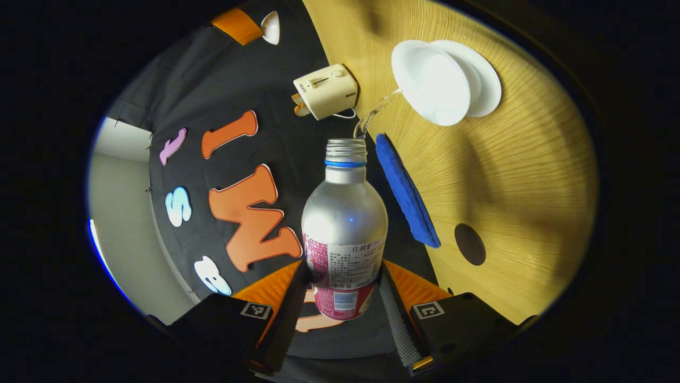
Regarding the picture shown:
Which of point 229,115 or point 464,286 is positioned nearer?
point 464,286

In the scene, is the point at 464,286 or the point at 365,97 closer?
the point at 464,286

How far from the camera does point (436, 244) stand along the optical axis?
317 millimetres

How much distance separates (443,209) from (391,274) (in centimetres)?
20.0

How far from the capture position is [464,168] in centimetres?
15.4

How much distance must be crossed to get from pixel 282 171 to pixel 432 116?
1.579 ft

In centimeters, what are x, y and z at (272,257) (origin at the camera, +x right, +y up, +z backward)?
(-20.8, -22.1, -46.4)

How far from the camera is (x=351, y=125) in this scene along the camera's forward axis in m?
0.533

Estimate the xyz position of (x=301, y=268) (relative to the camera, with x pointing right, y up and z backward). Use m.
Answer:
(-0.030, -0.066, -0.119)

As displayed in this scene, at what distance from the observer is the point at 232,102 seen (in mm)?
495

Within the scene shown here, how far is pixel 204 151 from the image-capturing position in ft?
1.740

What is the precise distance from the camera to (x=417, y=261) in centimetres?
44.8

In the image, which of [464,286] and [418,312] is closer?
[418,312]

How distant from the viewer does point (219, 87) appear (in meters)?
0.446

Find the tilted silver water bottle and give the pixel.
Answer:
(344,218)

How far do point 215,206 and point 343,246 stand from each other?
61.6 centimetres

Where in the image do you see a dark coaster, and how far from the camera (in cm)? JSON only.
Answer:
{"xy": [470, 244], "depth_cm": 19.2}

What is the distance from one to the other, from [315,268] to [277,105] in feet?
2.129

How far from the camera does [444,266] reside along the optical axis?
1.096 ft
